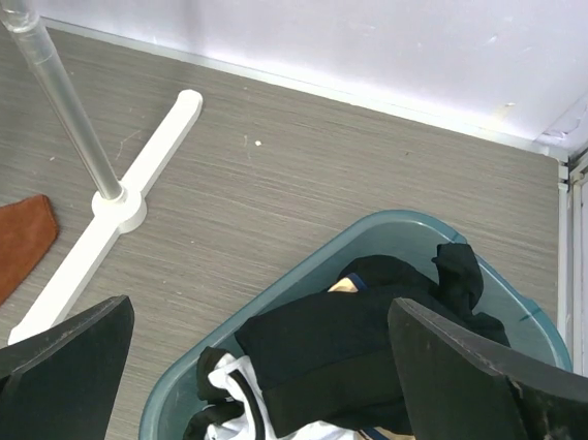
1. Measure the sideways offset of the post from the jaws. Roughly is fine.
159mm to the left
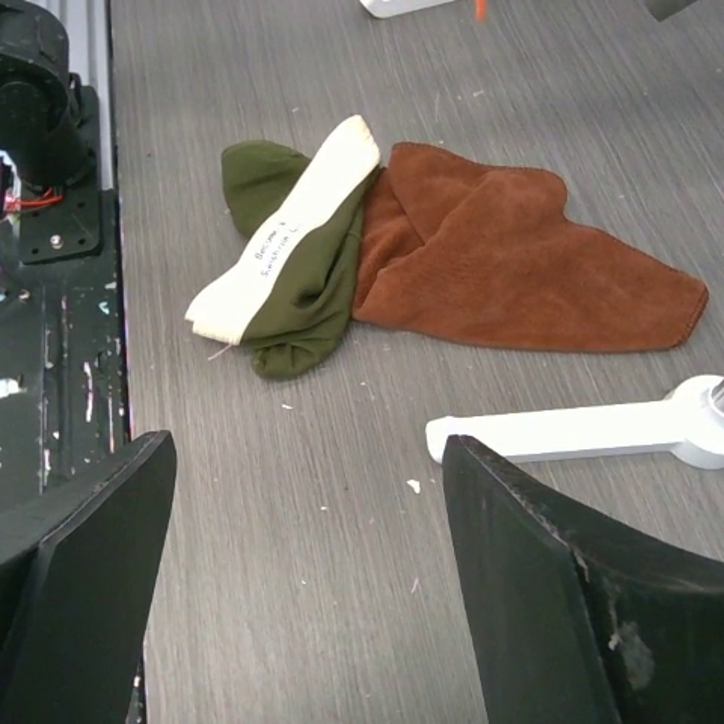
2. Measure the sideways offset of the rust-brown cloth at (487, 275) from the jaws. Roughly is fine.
123mm to the right
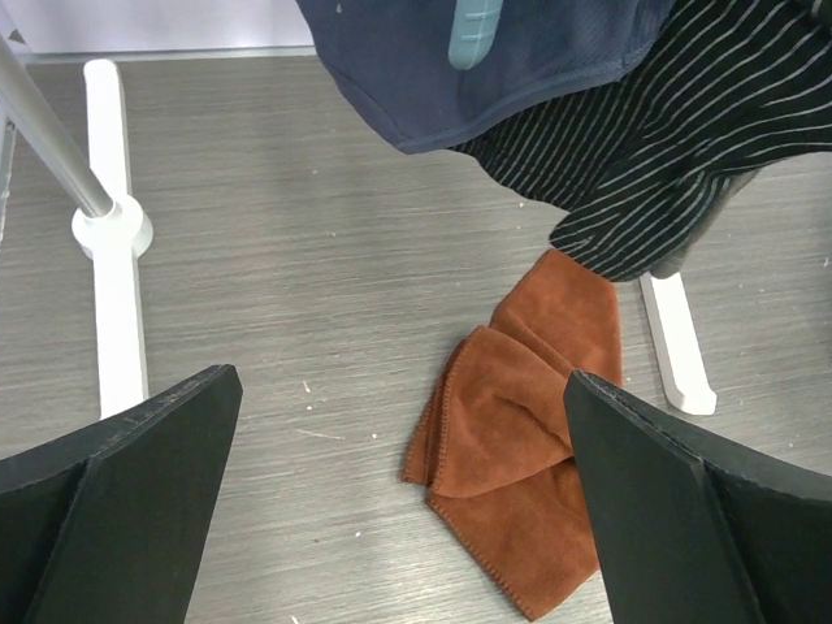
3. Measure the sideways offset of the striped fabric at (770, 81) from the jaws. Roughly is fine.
109mm to the right
